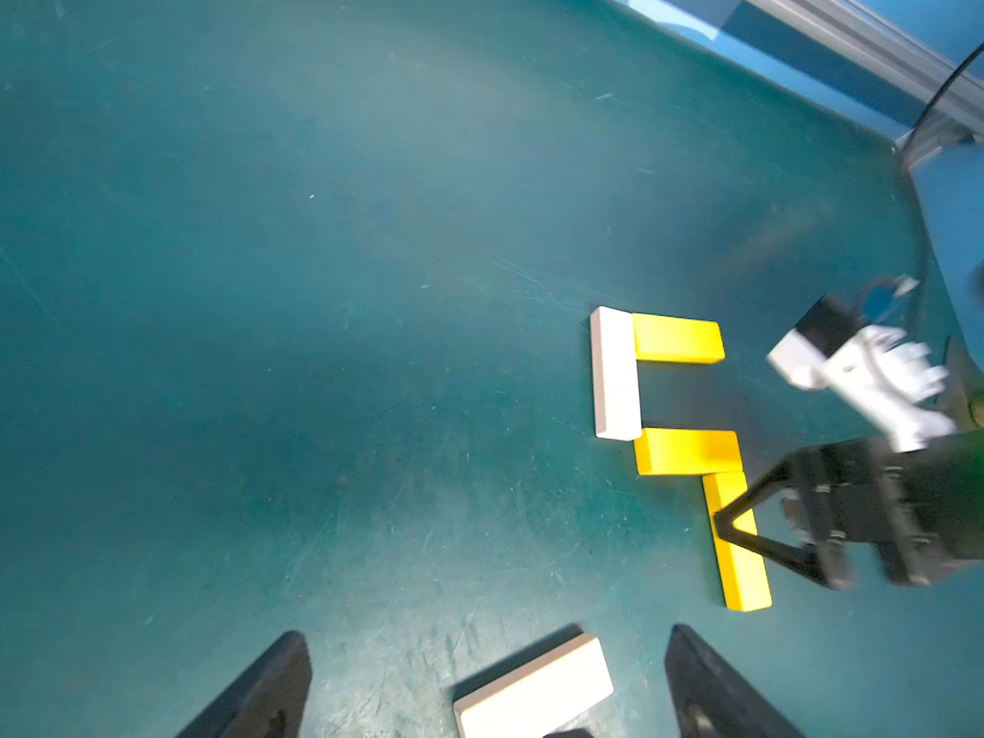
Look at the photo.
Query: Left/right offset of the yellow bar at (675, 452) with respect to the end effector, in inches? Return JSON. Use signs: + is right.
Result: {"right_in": 5.1}
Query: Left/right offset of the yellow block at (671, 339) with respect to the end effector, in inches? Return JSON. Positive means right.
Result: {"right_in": 5.3}
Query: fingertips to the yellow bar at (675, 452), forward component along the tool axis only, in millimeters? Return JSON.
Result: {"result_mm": 171}
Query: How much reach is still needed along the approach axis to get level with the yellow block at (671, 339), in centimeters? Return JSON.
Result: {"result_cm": 22.2}
